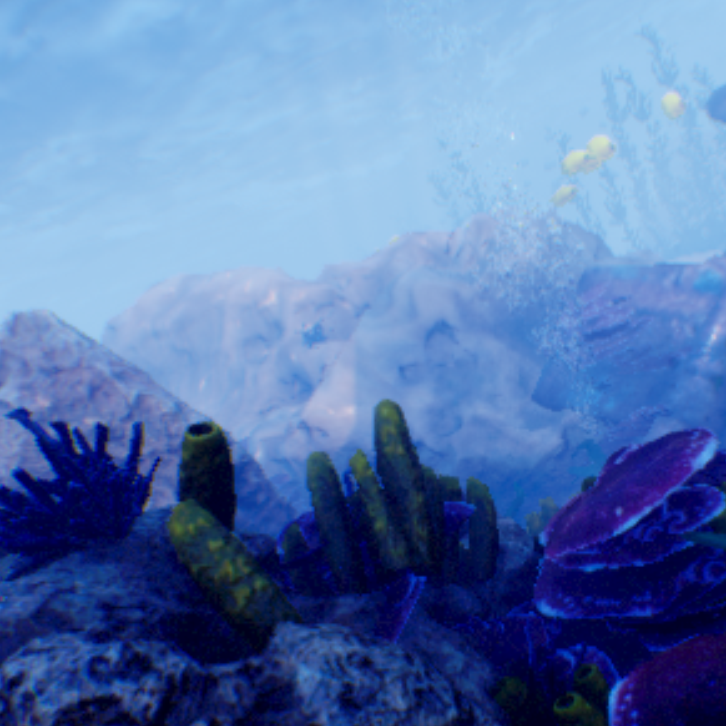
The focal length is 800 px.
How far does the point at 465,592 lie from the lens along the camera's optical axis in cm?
358

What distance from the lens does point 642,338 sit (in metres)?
11.7

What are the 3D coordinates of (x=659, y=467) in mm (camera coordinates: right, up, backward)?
(1258, -443, -3178)

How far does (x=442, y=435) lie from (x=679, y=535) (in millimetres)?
9127

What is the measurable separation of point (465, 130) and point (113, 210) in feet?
108

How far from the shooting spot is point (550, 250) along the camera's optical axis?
14523mm

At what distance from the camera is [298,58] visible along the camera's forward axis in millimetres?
33022

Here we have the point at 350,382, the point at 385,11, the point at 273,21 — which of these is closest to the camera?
the point at 350,382

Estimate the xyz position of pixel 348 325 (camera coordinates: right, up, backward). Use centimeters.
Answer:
(-16, 65, -1631)

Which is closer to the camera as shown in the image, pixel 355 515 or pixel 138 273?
pixel 355 515

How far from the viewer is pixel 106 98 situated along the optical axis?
29.3m

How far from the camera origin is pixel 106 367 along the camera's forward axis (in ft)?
28.1

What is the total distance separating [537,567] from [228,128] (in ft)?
121

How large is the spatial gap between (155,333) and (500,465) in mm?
9060

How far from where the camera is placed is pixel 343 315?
53.5 ft

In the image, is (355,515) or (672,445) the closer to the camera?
(672,445)

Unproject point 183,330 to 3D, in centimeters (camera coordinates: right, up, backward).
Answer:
(-346, 53, -1758)

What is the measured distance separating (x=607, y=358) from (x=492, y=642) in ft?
29.0

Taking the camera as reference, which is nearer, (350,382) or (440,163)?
(350,382)

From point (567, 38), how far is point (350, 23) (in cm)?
2289

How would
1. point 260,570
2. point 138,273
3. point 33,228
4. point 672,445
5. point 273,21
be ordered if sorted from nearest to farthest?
point 260,570
point 672,445
point 273,21
point 33,228
point 138,273

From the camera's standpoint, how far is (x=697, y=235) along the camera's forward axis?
29.1 meters

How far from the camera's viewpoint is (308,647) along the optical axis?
245 centimetres
